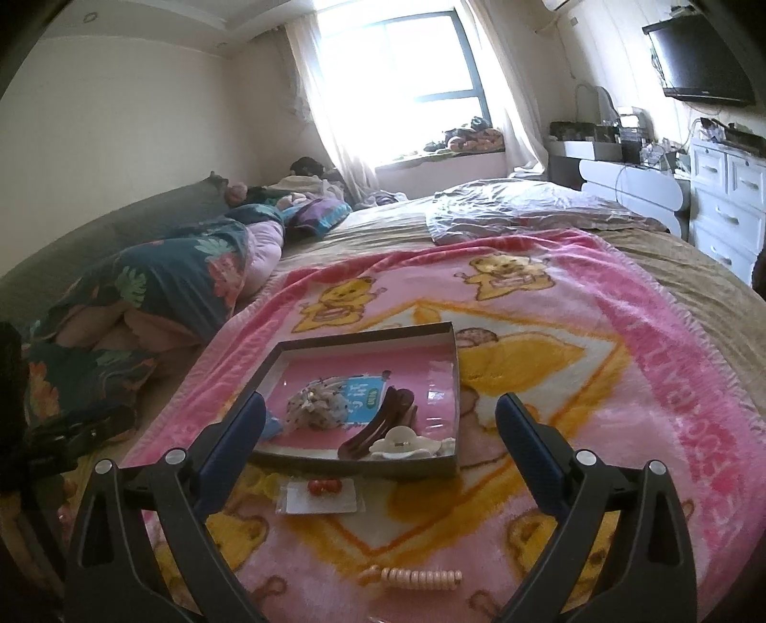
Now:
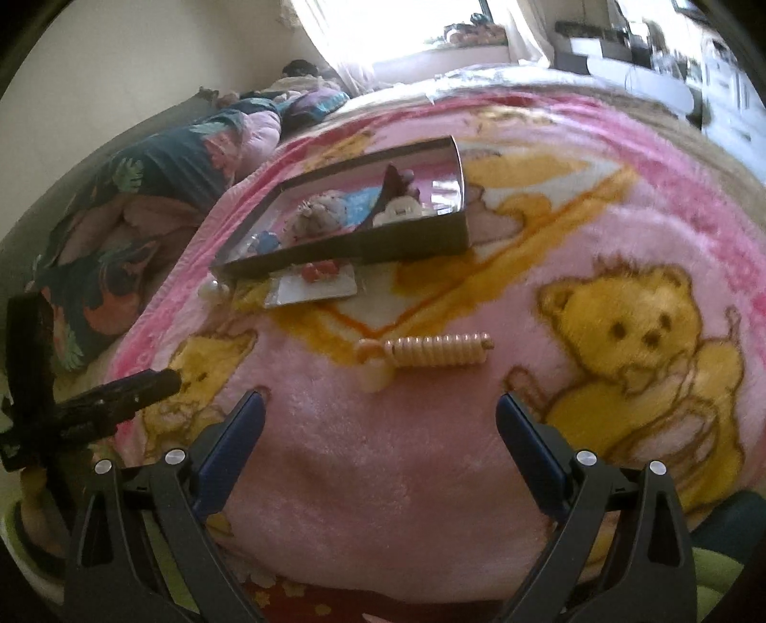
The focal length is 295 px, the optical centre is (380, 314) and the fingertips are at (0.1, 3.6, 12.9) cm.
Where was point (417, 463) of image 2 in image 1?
out of view
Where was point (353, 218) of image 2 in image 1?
[353, 414]
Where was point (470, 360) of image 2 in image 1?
[445, 588]
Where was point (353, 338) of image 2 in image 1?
[355, 554]
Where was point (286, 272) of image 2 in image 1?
[292, 476]
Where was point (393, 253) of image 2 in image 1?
[390, 476]
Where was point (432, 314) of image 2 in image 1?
[420, 543]
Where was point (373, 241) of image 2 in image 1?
[372, 468]
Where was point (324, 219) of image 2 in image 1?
[326, 417]
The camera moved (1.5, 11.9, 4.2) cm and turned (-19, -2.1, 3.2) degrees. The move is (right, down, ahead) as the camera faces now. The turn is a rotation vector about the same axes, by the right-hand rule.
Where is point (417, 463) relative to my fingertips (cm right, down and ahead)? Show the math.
In image 1: out of view, so can't triangulate
Estimated depth ≈ 14.0 cm
Right of the camera ≈ 1.9 cm
Down from the camera ≈ 7.8 cm
Offset = (right, down, depth) - fingertips = (1.9, 7.8, 14.0) - (0.1, 3.6, 12.9) = (1.8, 4.2, 1.1) cm
Between the fingers? no
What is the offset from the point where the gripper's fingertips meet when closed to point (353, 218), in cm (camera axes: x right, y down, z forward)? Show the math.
In image 1: (353, 414)
Lens distortion: too large to triangulate
Estimated depth ≈ 33.5 cm
Right of the camera ≈ -3.2 cm
Down from the camera ≈ -11.4 cm
Offset = (right, down, depth) - fingertips = (-3.2, -11.4, 33.5) - (0.1, 3.6, 12.9) = (-3.3, -15.0, 20.6) cm
Between the fingers? no
